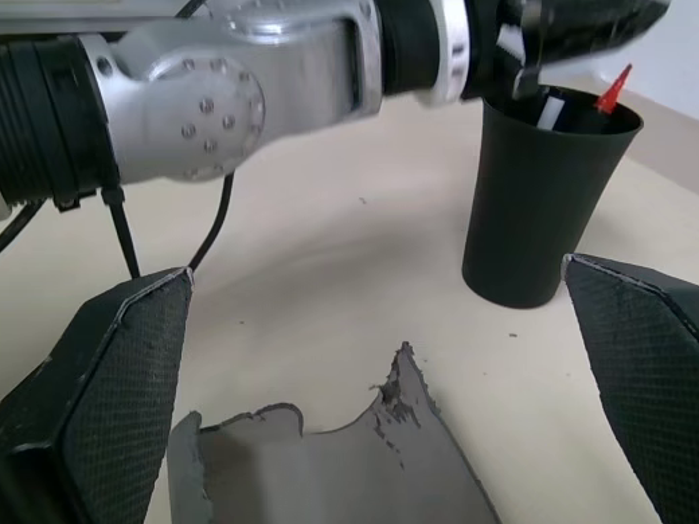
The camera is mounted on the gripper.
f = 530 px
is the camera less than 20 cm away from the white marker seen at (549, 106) nope
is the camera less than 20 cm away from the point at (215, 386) nope
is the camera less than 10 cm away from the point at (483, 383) nope
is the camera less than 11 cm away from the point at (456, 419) nope
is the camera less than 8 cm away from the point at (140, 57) nope
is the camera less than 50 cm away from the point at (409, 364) yep
